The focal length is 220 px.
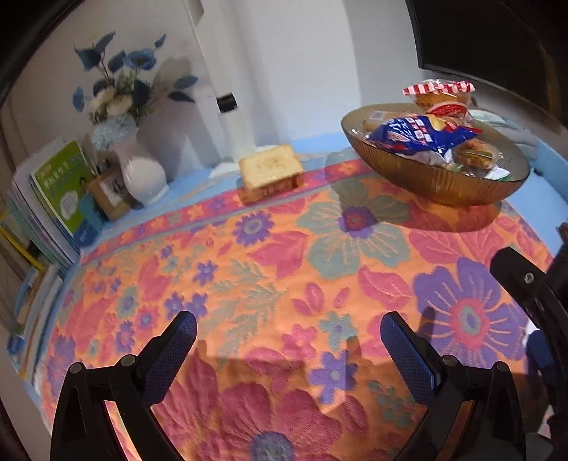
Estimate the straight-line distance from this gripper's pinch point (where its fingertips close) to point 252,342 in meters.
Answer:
0.06

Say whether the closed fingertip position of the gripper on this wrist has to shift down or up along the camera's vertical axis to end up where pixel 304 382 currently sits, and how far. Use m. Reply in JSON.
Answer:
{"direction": "down", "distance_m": 0.062}

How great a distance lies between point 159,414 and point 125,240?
320 mm

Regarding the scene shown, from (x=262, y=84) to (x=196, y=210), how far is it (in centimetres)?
30.1

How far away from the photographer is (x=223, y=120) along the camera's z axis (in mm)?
349

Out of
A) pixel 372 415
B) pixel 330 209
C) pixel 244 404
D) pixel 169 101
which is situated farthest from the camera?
pixel 169 101

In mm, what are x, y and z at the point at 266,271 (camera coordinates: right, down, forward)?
(-18, 21, 217)

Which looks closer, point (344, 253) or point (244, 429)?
point (244, 429)

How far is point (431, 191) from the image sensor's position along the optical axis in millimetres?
186

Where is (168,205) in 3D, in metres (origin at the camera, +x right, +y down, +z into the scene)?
(-0.229, -0.088, 0.381)

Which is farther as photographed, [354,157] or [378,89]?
[378,89]

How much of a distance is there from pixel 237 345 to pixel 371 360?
10.9 cm

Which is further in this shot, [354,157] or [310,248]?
[354,157]

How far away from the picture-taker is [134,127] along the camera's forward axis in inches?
11.66

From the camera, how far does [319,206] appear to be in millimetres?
265

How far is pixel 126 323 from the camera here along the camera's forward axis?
0.21 meters

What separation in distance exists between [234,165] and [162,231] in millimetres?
188

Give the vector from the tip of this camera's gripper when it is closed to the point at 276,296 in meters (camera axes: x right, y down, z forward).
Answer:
(-0.007, 0.008, 0.064)

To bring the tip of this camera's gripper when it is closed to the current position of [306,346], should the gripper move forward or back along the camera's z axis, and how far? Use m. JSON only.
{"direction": "forward", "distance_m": 0.028}

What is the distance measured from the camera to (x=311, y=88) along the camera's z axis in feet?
1.23

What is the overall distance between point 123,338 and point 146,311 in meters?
0.05

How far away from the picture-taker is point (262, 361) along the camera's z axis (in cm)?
15.7

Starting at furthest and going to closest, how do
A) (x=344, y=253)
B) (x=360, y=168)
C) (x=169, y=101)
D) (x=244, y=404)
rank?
(x=169, y=101) > (x=360, y=168) > (x=344, y=253) > (x=244, y=404)

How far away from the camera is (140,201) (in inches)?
16.44

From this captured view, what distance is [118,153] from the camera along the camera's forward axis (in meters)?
0.33

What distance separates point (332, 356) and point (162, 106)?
21.05 inches

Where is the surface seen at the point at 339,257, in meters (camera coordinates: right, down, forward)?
(0.053, 0.008, 0.208)
